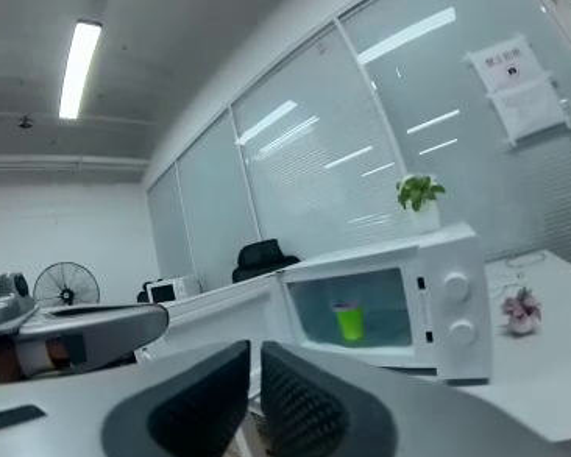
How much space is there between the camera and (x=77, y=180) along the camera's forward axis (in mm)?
2536

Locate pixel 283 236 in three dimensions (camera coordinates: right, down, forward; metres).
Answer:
(-0.015, 0.054, 1.626)

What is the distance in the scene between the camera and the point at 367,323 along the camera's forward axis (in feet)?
1.726

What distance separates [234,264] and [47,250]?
2.567 m

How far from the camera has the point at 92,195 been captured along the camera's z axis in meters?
2.644

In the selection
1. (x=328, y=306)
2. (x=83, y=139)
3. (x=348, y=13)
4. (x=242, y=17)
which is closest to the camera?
(x=328, y=306)

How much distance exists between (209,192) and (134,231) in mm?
1677

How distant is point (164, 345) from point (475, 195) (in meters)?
1.288

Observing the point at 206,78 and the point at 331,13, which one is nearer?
the point at 331,13

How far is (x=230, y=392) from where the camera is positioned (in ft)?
0.264

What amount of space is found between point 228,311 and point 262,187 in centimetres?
132.2

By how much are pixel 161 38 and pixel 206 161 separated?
5.117ft

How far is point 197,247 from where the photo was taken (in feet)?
7.624

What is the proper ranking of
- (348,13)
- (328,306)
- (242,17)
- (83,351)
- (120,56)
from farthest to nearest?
(120,56)
(242,17)
(348,13)
(328,306)
(83,351)

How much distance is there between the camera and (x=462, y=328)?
1.013 feet

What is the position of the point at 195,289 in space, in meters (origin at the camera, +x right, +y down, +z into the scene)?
(-0.896, 0.620, 2.222)

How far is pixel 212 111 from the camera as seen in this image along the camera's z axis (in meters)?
1.957

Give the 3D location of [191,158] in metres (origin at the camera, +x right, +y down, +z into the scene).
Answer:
(-0.971, -0.734, 2.258)

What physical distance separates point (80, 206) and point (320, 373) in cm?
371.7

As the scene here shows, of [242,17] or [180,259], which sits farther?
[180,259]

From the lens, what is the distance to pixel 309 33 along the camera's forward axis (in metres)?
1.311

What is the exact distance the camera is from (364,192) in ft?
4.162
